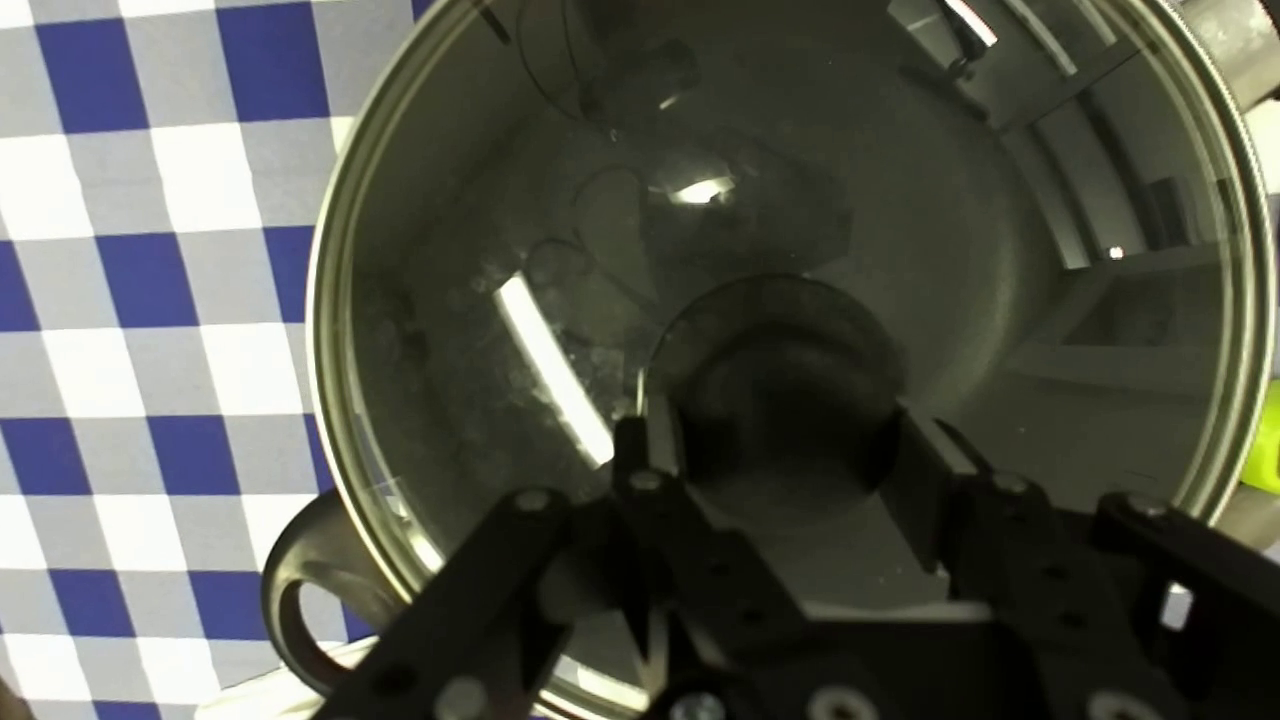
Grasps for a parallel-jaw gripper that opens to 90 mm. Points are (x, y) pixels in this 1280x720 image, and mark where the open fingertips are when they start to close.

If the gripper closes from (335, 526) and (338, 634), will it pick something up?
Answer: Yes

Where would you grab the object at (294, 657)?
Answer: [[310, 491], [350, 668]]

